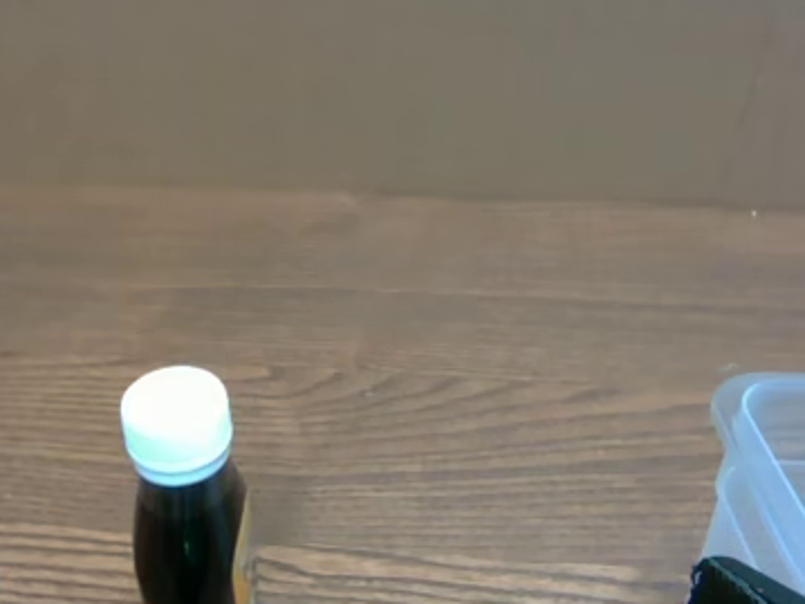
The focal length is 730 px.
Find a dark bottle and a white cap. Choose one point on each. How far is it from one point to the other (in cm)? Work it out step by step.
Dark bottle: pixel (191, 504), depth ≈ 20.2 cm
White cap: pixel (178, 425), depth ≈ 19.5 cm
Difference in the image plane ≈ 2.3 cm
Depth difference = 20.2 - 19.5 = 0.7 cm
Distance = sqrt(difference in the image plane^2 + depth difference^2) = sqrt(2.3^2 + 0.7^2) = 2.4 cm
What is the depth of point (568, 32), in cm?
52.4
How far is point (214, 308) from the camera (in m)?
0.46
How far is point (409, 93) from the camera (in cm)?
55.9
